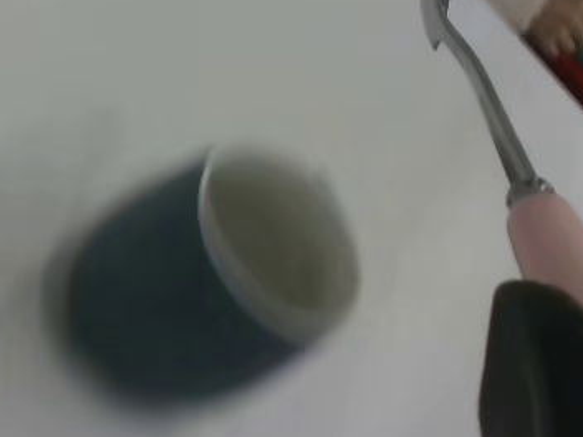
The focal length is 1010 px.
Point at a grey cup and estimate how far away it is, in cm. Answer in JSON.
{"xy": [216, 270], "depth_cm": 33.4}
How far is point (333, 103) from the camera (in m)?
0.59
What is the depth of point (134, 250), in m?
0.36
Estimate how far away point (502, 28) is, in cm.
81.3
